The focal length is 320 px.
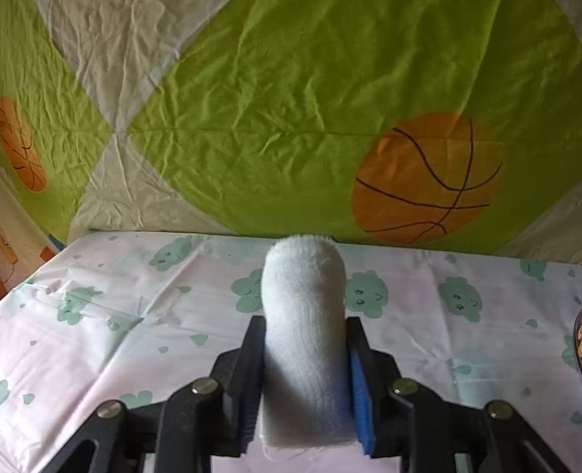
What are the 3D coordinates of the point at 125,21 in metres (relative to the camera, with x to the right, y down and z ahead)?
(-0.168, -0.216, 0.234)

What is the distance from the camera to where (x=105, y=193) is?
355 mm

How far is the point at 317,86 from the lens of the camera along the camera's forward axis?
24.5 centimetres

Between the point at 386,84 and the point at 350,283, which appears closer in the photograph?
the point at 386,84

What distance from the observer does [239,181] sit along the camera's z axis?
30.6 cm

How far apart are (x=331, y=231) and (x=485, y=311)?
17.6 centimetres

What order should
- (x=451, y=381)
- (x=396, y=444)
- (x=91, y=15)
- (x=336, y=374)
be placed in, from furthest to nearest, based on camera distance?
(x=91, y=15) > (x=451, y=381) > (x=336, y=374) > (x=396, y=444)

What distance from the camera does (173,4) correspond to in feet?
0.73

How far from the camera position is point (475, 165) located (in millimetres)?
255

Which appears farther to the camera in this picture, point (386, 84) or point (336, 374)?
point (386, 84)

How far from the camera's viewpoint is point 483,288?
27.3cm

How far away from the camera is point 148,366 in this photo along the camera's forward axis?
20.0 cm

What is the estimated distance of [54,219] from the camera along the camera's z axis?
1.377 feet

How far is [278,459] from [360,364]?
0.339ft

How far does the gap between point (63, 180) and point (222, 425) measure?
1.423 ft

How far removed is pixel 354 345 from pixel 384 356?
11 millimetres

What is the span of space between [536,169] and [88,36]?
490 millimetres

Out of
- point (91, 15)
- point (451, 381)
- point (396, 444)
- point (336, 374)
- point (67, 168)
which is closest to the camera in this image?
point (396, 444)

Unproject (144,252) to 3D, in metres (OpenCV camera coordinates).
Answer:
(-0.176, 0.018, 0.355)

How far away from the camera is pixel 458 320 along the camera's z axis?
0.24 metres

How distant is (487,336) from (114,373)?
11.46 inches

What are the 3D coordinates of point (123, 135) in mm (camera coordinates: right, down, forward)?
(-180, -109, 299)

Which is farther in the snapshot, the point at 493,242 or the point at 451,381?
the point at 493,242
